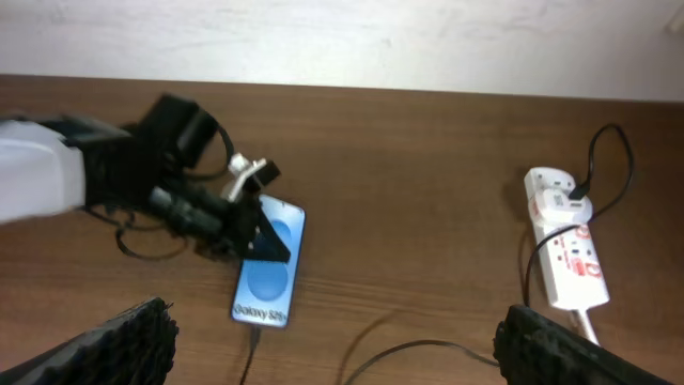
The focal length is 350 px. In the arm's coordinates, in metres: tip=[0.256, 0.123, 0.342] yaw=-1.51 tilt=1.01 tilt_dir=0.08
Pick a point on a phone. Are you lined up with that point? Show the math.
Phone: at (262, 301)
Where the gripper would land if it went straight down: below the image
Gap right in the image ≈ -0.110 m
Gap up in the image ≈ 0.101 m
Image right, in the arm's axes = (cos(yaw), sin(yaw)) = (cos(-1.51), sin(-1.51)) = (0.061, -0.998)
Image up, in the arm's axes = (-sin(yaw), cos(yaw)) = (0.998, 0.061)
Move = gap right * image right + gap up * image up = -0.110 * (0.061, -0.998) + 0.101 * (0.998, 0.061) = (0.094, 0.116) m
Goal = tip + move = (0.256, 0.123) + (0.094, 0.116) = (0.350, 0.239) m
Distance to move = sqrt(0.094^2 + 0.116^2) = 0.149 m
Lined up (within 0.02 m)? 0.149 >= 0.02, so no
